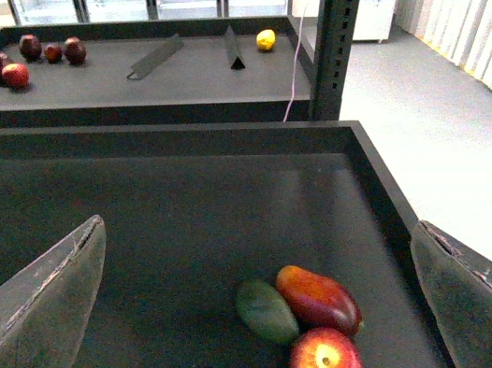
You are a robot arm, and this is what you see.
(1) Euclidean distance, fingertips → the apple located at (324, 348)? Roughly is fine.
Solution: 38 cm
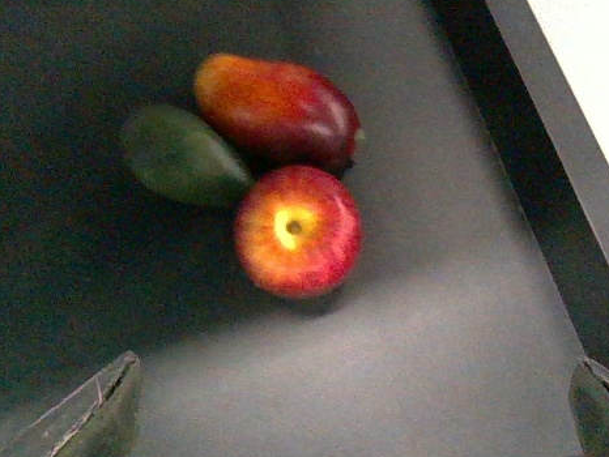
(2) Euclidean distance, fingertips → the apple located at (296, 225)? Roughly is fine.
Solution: 20 cm
